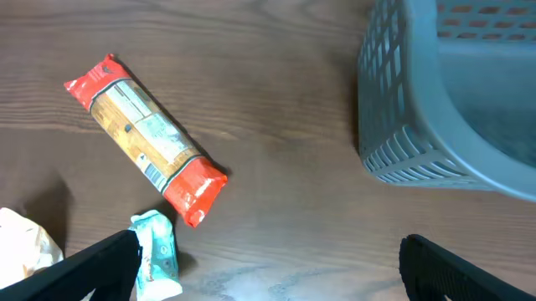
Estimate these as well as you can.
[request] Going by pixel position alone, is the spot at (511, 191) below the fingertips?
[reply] no
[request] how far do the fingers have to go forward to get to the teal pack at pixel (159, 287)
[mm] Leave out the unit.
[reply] 149
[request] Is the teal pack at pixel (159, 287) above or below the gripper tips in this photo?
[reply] below
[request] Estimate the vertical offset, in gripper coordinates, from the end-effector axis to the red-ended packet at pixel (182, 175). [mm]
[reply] 124 down
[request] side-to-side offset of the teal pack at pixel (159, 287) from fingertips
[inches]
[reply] 5.2 left
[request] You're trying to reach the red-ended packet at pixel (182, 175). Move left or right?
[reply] left
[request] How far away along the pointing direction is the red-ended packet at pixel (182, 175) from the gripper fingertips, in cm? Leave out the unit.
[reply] 25.1
